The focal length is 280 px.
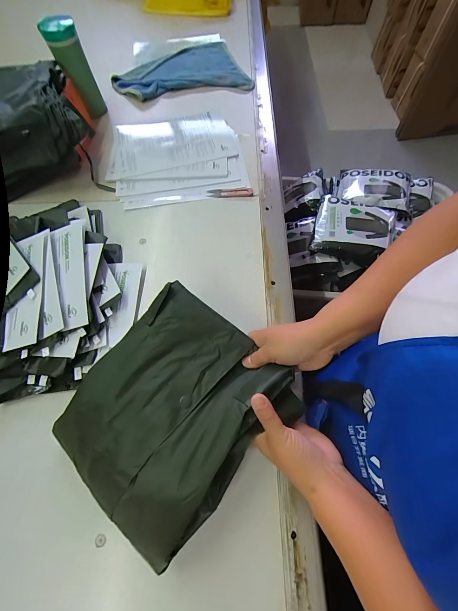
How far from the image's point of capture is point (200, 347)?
1.201 ft

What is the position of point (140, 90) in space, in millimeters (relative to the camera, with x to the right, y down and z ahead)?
(-242, -591, 753)

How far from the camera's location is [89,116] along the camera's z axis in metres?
0.70

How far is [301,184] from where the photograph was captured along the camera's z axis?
1.15 metres

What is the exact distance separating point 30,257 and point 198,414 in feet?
1.35

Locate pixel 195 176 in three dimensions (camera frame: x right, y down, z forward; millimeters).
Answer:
(-77, -298, 637)

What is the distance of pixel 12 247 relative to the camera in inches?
19.71

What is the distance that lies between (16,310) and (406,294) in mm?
552

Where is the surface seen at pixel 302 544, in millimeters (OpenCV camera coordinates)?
(95, 308, 357)

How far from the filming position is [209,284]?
531 mm

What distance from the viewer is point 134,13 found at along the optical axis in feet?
3.06

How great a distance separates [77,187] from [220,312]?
1.507ft

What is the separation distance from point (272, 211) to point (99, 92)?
0.58 meters

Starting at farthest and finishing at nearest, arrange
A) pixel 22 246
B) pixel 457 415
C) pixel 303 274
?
1. pixel 303 274
2. pixel 22 246
3. pixel 457 415

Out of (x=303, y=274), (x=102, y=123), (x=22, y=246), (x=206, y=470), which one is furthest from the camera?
(x=303, y=274)

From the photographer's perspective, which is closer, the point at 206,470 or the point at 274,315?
the point at 206,470

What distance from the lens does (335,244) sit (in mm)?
927

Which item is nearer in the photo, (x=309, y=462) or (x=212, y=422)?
(x=309, y=462)

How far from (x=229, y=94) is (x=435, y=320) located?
2.848ft

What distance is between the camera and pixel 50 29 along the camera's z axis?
1.897 ft

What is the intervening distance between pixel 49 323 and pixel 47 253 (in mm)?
133

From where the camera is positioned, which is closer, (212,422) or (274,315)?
(212,422)

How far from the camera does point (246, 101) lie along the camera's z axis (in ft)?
2.53
